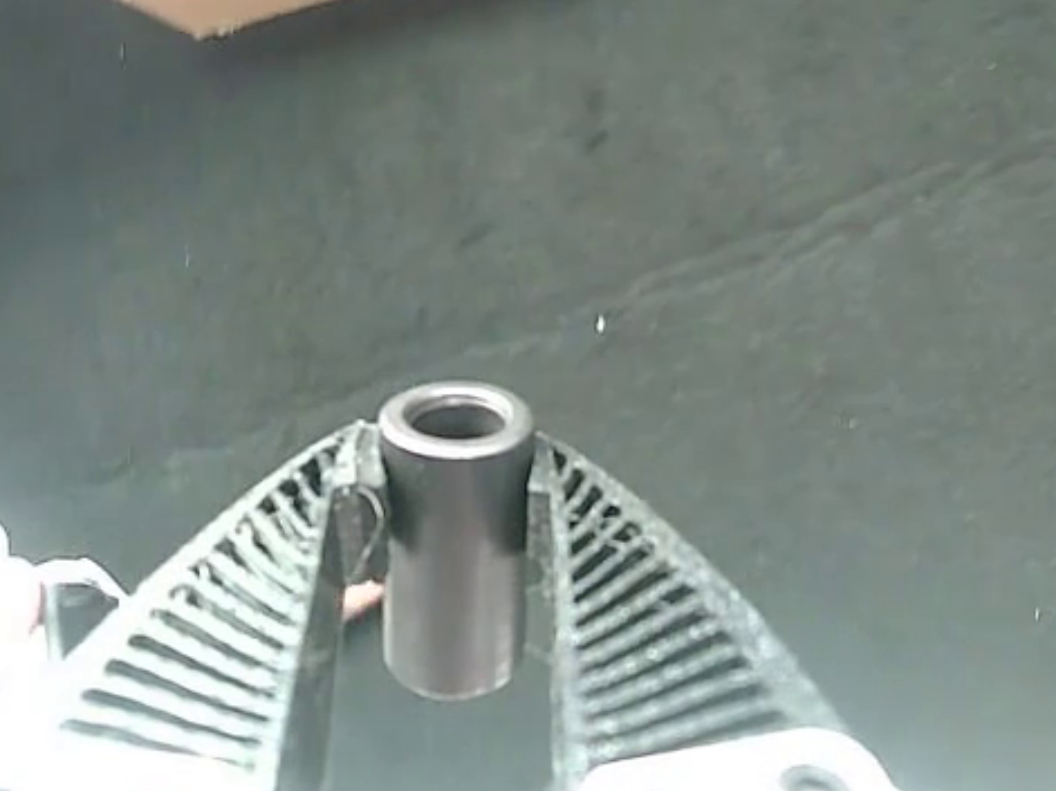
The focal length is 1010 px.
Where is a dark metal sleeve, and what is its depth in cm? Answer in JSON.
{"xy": [449, 561], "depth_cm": 12.8}
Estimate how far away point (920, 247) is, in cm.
26.6
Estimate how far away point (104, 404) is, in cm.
38.7
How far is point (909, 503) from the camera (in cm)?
25.9
